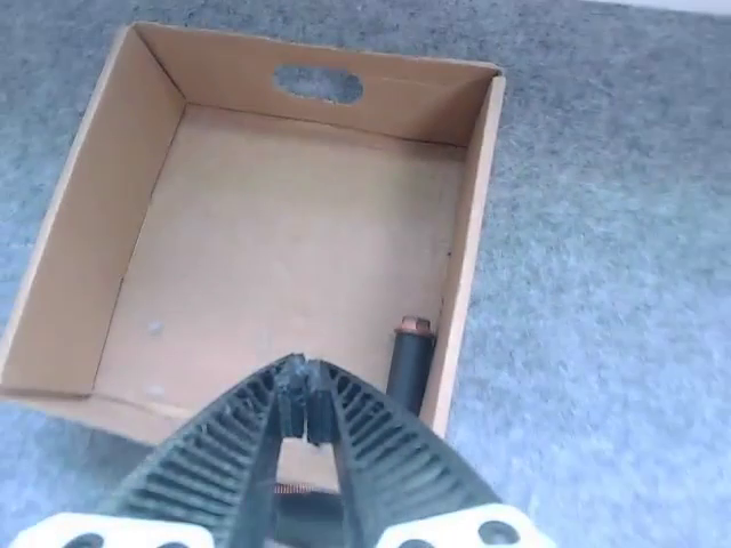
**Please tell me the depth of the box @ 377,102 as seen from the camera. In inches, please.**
Around 10.5 in

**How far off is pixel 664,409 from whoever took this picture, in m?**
Around 0.248 m

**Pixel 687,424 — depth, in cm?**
Around 24.6 cm

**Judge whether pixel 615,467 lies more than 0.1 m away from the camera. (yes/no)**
Yes

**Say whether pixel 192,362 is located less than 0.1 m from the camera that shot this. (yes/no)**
No

